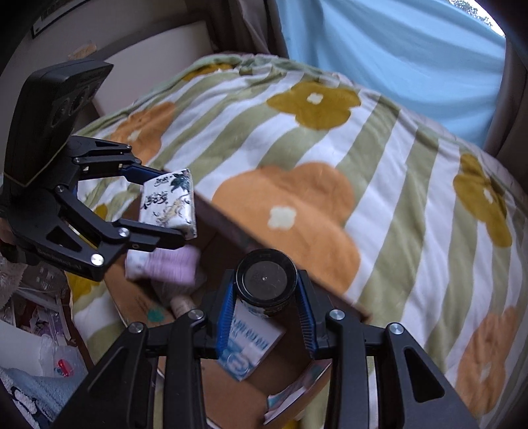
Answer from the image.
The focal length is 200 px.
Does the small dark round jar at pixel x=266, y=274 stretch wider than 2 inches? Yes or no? No.
